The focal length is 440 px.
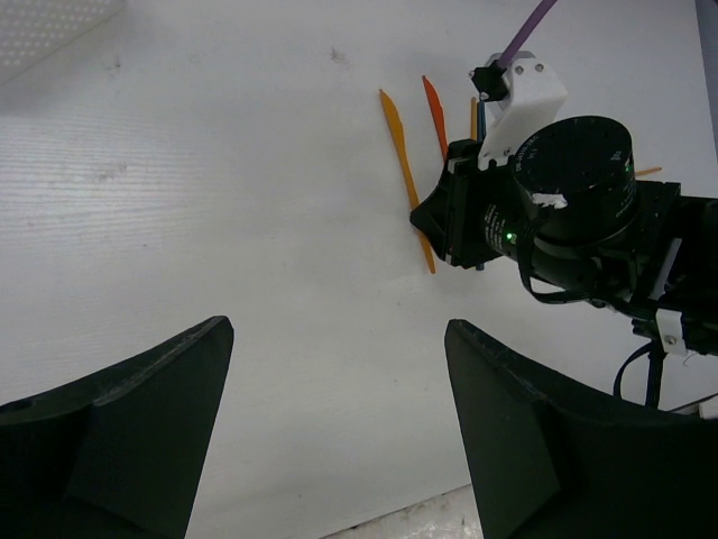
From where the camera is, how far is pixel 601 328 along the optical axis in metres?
0.537

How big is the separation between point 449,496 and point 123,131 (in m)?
0.441

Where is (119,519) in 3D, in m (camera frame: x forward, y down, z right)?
(0.081, 0.045, -0.044)

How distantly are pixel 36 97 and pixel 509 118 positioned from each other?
13.39 inches

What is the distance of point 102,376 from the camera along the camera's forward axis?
0.299 ft

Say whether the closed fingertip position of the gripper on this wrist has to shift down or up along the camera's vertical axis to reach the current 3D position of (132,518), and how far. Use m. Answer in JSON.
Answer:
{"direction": "down", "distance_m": 0.031}

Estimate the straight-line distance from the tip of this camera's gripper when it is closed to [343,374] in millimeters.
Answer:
260

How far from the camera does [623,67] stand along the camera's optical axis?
1.932 ft

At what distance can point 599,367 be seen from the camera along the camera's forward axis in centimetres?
53.1

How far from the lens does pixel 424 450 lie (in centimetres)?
42.7

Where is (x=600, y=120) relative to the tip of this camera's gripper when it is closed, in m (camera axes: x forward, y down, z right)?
(0.069, -0.095, 0.129)

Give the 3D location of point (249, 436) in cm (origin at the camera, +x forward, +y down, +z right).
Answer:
(36.2, 13.3, -8.7)

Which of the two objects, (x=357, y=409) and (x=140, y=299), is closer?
(x=140, y=299)

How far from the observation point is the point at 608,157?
20.9cm

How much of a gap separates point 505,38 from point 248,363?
1.508ft

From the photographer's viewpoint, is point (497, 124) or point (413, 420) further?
point (413, 420)

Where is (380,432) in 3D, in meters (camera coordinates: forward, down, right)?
(0.409, 0.146, 0.024)

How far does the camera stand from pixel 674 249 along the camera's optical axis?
23.7 cm

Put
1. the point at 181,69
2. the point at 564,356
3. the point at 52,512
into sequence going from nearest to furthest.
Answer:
the point at 52,512 < the point at 181,69 < the point at 564,356

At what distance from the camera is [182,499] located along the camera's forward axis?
0.359ft

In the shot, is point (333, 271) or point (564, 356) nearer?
point (333, 271)

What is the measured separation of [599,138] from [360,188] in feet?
0.767

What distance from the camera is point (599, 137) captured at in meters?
0.216

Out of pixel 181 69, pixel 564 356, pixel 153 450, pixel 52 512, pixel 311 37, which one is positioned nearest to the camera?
pixel 52 512

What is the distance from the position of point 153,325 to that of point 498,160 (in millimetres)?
289

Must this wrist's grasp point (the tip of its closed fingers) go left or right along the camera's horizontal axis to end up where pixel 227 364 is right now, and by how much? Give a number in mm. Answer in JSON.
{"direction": "left", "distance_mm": 37}

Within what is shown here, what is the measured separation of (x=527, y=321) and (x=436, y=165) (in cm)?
20.1
